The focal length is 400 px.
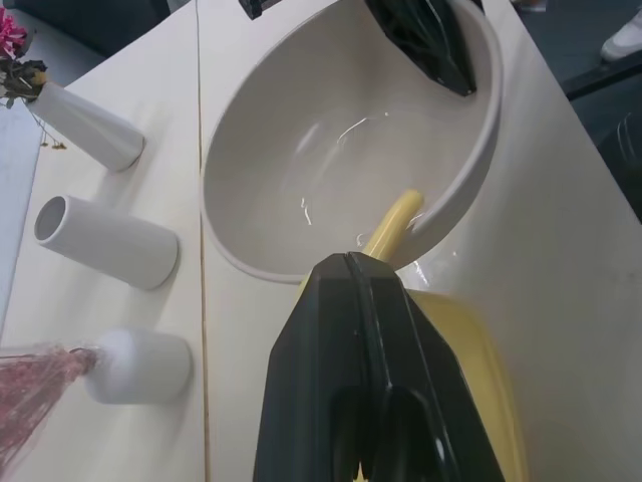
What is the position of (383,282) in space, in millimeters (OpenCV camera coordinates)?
(11, 7, 72)

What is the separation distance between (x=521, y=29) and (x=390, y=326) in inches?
16.72

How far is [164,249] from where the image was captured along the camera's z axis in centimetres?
45.3

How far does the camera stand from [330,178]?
21.1cm

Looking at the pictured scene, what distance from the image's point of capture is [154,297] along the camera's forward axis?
47.6 cm

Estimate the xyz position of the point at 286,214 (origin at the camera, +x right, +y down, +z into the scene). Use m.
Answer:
(-0.018, -0.015, 0.206)

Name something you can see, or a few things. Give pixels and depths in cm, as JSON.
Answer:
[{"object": "yellow spout", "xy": [391, 222], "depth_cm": 11.6}]

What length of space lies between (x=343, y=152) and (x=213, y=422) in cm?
30.2

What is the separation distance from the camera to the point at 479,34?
138 mm

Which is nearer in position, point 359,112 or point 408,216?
point 408,216

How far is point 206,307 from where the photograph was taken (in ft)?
1.430

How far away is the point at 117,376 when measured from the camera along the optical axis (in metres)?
0.350

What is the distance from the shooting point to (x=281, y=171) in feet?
0.716

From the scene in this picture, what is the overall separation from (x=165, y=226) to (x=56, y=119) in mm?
208

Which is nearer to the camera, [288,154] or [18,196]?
[288,154]

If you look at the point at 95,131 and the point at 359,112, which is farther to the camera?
the point at 95,131

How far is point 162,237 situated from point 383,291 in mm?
428

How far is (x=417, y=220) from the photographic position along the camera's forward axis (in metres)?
0.123
